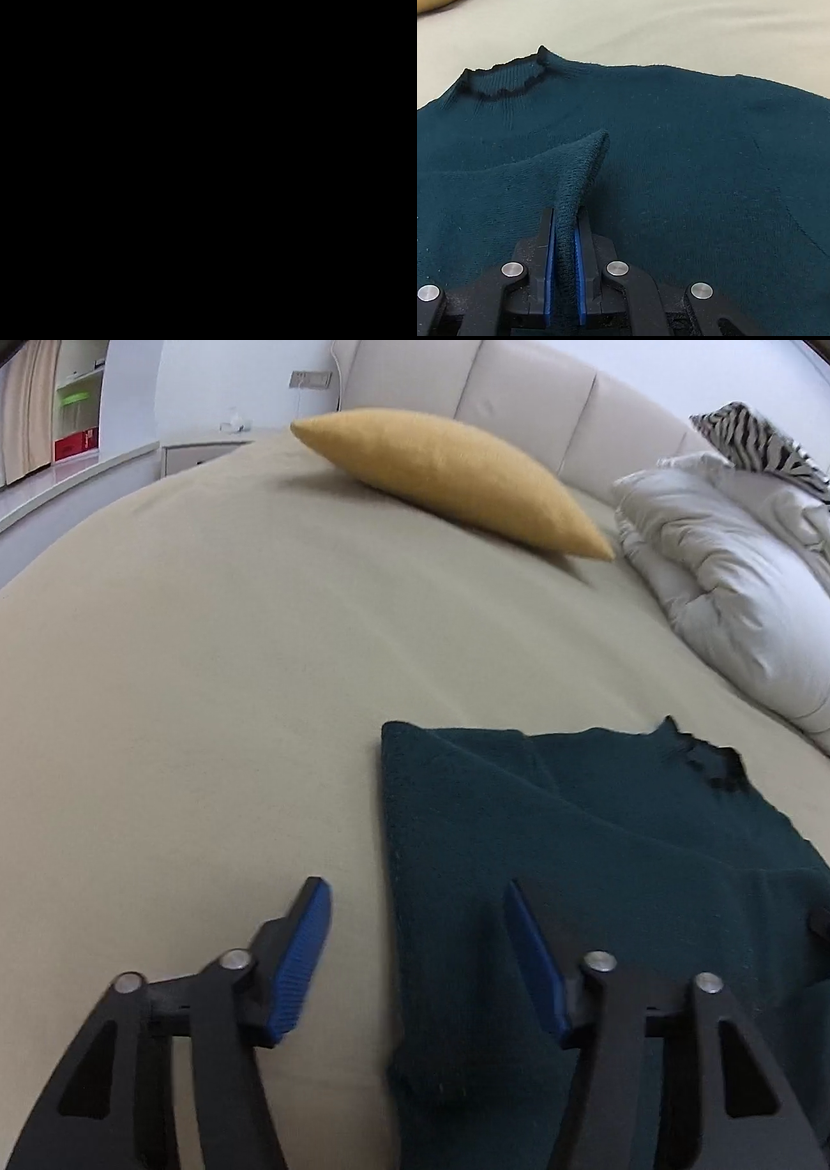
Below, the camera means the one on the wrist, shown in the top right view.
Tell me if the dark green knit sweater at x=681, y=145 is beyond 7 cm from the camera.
Yes

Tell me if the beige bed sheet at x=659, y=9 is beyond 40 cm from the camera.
No

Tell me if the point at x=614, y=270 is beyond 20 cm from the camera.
No

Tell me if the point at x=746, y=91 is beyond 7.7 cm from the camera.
Yes

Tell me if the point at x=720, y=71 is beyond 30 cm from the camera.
No

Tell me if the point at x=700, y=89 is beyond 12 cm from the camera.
Yes

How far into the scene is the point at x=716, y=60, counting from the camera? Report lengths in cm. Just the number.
16.9

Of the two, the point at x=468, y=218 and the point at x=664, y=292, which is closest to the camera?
point at x=664, y=292

